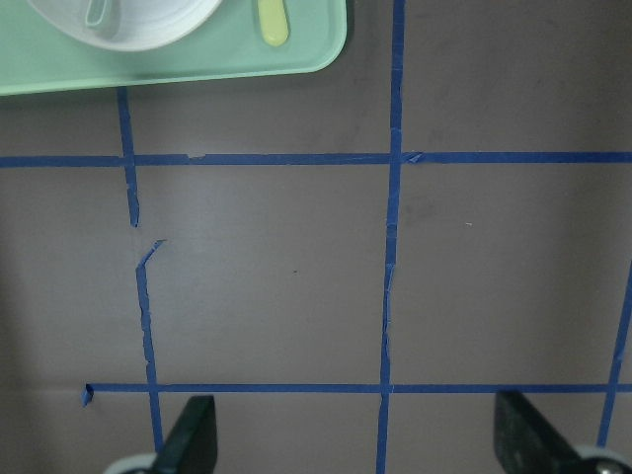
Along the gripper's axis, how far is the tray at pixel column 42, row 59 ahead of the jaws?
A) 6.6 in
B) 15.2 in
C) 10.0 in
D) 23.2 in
C
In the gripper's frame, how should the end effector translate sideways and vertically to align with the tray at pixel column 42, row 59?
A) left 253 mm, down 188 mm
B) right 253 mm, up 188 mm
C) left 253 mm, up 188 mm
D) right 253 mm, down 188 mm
C
